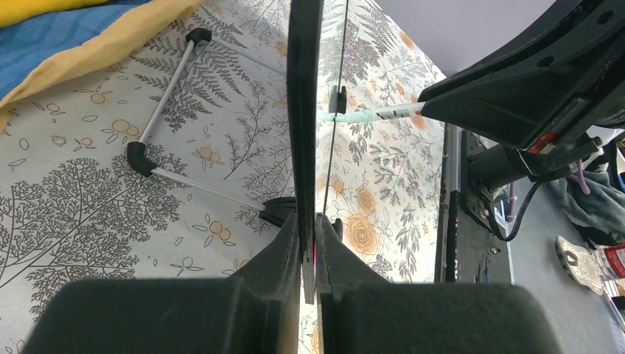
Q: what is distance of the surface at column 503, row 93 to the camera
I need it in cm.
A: 22 centimeters
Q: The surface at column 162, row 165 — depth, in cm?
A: 22 centimeters
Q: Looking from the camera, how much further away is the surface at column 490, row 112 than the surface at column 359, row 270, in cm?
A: 15 centimeters
